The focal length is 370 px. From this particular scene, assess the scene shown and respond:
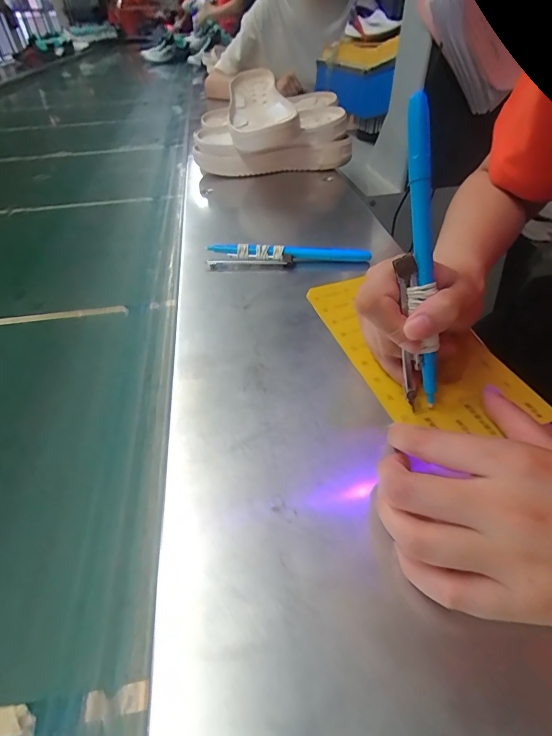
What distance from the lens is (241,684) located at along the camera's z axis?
149mm

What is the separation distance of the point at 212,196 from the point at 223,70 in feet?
2.438

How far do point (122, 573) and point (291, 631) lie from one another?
0.334 ft

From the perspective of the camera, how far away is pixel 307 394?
258 millimetres

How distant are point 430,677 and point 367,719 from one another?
0.099ft

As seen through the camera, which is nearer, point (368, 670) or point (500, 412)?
point (368, 670)

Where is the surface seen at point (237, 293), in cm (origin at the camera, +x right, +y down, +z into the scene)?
(-3.6, -7.0, 35.0)

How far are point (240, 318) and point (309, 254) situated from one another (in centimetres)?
11.4

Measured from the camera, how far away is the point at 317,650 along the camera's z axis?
6.10 inches

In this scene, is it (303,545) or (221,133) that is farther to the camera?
(221,133)

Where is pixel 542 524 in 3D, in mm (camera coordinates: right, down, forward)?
(104, 61, 145)

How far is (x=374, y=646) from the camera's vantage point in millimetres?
157

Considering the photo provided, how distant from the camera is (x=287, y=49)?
1.092m

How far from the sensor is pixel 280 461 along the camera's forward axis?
0.219 meters

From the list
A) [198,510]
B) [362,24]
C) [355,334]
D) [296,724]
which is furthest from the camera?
[362,24]

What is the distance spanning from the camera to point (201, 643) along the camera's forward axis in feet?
0.520

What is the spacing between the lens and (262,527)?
0.194 metres

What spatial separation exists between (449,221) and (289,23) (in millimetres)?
1109

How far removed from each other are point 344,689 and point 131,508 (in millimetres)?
151

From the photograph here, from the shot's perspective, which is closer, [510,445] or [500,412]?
[510,445]

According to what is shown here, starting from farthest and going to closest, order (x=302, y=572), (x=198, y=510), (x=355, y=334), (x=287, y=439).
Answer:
(x=355, y=334) > (x=287, y=439) > (x=198, y=510) > (x=302, y=572)

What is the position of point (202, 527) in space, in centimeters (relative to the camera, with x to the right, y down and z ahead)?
(-3.8, 8.4, 19.5)

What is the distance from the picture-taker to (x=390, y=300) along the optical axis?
0.206 meters
